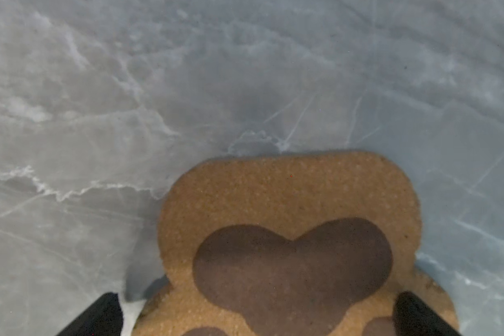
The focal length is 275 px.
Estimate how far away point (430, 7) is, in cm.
9.4
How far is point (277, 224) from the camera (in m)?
0.09
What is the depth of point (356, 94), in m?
0.10
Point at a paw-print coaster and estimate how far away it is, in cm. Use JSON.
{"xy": [286, 252], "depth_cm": 9.5}
